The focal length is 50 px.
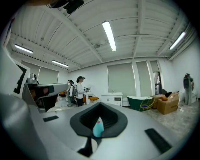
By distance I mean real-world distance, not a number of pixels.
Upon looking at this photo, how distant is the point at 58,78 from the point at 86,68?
2.872 meters

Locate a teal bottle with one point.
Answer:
(98, 128)

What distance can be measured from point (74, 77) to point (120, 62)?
3866 millimetres

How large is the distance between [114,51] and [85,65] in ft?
7.348

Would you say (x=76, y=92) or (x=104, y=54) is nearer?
(x=76, y=92)

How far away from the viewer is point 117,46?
1725mm

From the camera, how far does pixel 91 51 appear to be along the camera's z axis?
2.144 m

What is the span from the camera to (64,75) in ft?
13.367

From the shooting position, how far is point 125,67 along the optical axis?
2.507 meters

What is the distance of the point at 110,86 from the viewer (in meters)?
2.681

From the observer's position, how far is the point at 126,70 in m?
2.448

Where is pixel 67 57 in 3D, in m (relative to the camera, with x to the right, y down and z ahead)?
(-1.957, -1.321, 2.373)

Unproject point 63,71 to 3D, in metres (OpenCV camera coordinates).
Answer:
(-3.606, -0.831, 3.953)

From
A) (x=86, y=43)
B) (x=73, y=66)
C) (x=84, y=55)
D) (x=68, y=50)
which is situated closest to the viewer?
(x=86, y=43)

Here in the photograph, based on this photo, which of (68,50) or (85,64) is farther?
(85,64)

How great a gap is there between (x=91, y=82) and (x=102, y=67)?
50.23 inches

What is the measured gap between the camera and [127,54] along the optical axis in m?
2.205

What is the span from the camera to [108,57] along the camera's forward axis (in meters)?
2.654
